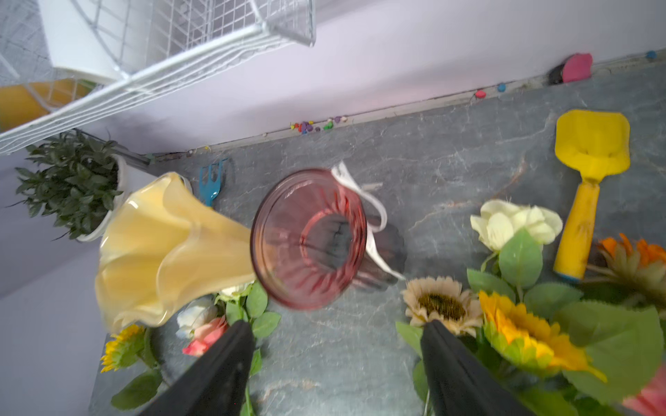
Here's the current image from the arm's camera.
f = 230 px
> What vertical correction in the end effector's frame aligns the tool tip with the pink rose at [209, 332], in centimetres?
26.3 cm down
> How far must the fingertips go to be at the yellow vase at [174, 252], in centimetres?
17.8 cm
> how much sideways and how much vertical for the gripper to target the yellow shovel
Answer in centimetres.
30.7 cm right / 3.2 cm up
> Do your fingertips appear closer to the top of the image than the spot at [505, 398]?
yes
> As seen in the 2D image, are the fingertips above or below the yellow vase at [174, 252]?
below
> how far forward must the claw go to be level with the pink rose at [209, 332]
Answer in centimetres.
18.9 cm
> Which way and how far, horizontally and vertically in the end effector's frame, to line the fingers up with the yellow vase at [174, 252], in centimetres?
14.2 cm left / 4.0 cm down
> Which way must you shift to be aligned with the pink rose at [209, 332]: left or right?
left
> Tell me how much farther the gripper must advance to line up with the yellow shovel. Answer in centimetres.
22.3 cm
